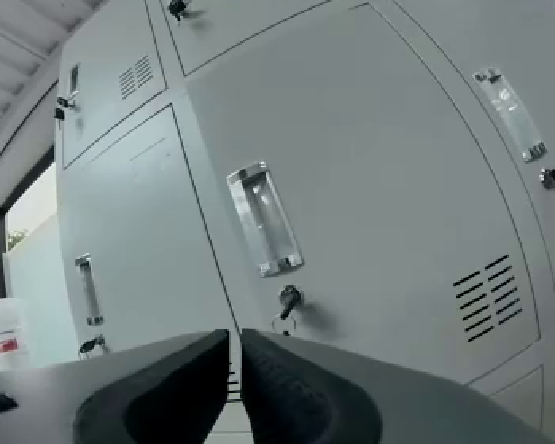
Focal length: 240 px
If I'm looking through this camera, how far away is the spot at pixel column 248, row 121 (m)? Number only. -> 0.255
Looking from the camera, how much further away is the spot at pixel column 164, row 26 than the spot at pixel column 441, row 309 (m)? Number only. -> 0.111
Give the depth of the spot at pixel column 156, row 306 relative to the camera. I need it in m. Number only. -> 0.258
